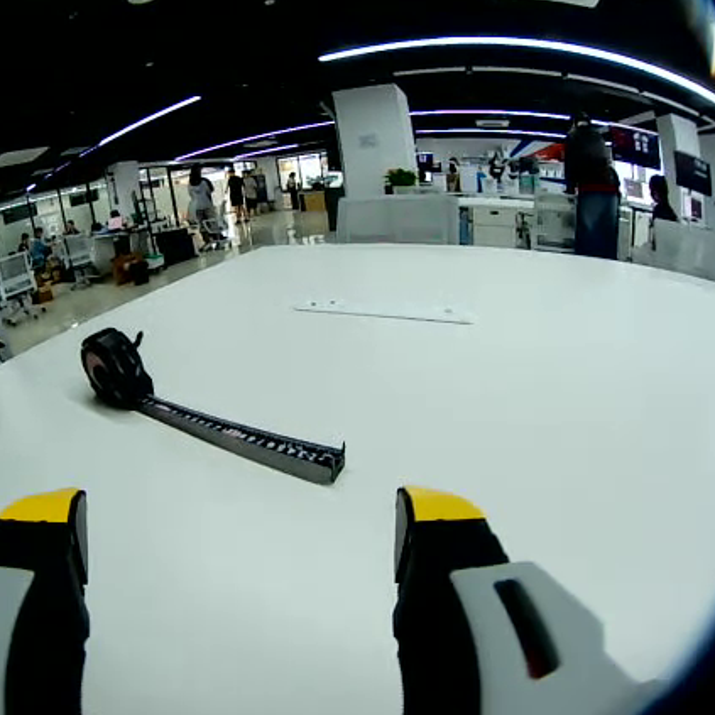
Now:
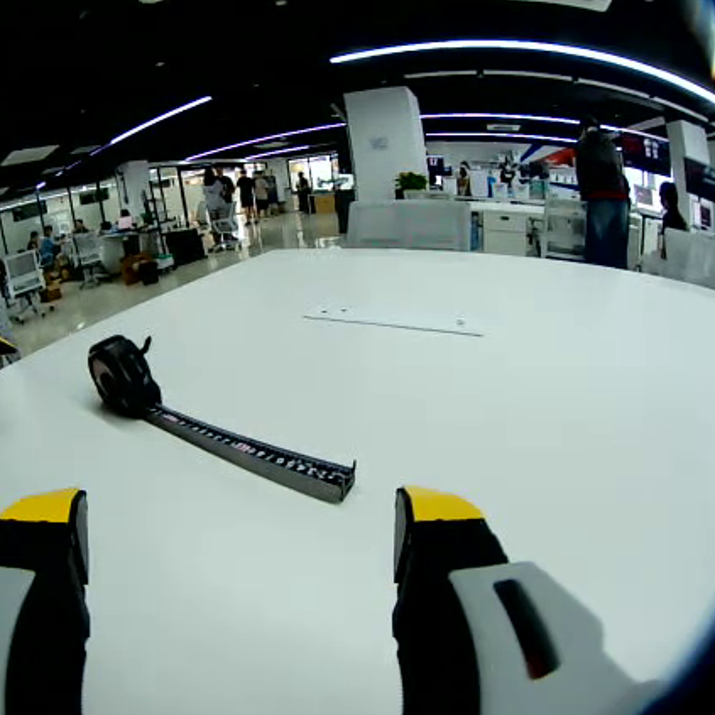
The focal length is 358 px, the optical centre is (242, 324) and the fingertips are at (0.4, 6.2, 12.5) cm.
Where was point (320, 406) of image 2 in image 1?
[309, 393]
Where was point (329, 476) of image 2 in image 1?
[319, 458]
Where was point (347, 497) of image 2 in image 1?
[338, 478]
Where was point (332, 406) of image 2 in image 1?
[321, 392]
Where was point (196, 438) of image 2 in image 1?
[189, 426]
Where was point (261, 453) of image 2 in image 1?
[252, 438]
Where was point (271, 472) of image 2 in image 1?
[262, 456]
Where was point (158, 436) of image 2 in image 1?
[151, 427]
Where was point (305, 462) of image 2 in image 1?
[295, 445]
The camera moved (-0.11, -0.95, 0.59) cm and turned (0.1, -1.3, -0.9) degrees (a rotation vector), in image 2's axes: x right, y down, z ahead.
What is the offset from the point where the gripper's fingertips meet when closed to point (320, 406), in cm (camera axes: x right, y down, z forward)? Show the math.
Same point in image 1: (309, 393)
Lens distortion: too large to triangulate
Depth ≈ 35.1 cm
Right of the camera ≈ 7.9 cm
Down from the camera ≈ 8.3 cm
From the fingertips = (right, down, depth) - fingertips = (7.9, 8.3, 35.1) - (0.4, 6.2, 12.5) = (7.5, 2.1, 22.6) cm
Would closing now pinch that exact spot? no
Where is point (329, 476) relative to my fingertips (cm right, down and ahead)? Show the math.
Same point in image 1: (319, 458)
Lens distortion: too large to triangulate
Depth ≈ 24.2 cm
Right of the camera ≈ 6.4 cm
Down from the camera ≈ 11.2 cm
From the fingertips = (right, down, depth) - fingertips = (6.4, 11.2, 24.2) - (0.4, 6.2, 12.5) = (6.0, 5.0, 11.7) cm
Would closing now pinch that exact spot? no
